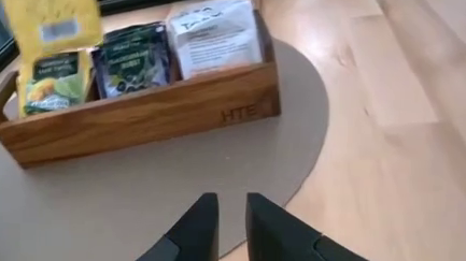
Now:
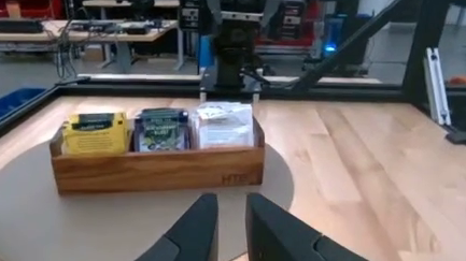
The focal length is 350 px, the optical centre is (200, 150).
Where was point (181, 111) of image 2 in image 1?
[155, 26]
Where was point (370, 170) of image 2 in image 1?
[453, 63]
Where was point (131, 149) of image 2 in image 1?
[95, 96]
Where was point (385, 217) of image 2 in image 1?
out of view
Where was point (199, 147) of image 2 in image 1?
[182, 77]
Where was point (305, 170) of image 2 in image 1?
[346, 79]
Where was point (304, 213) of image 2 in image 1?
[343, 154]
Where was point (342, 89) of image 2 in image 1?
out of view
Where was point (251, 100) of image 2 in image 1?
out of view
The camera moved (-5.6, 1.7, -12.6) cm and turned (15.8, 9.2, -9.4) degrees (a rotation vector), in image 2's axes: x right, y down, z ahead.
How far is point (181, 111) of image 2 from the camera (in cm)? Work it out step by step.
Match in image 1: (155, 26)
Lens distortion: small
Without the rotation = (155, 26) rotated by (-15.8, -9.2, 9.4) degrees = (113, 115)
Disparity in x = 113 - 181 = -68 px
Pixels from centre = 113 - 200 = -87 px
Depth = (focal length * move right - pixels from centre * move ahead) / disparity = (350 * (-5.6) - (-87) * (-12.6)) / (-68) = (-1960 - 1096.2) / (-68) = -3056.2 / (-68) = 44.9 cm
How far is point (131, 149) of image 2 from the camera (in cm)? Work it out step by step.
Match in image 1: (95, 96)
Lens distortion: small
Without the rotation = (95, 96) rotated by (-15.8, -9.2, 9.4) degrees = (35, 170)
Disparity in x = 35 - 131 = -96 px
Pixels from centre = 35 - 200 = -165 px
Depth = (focal length * move right - pixels from centre * move ahead) / disparity = (350 * (-5.6) - (-165) * (-12.6)) / (-96) = (-1960 - 2079) / (-96) = -4039 / (-96) = 42.1 cm
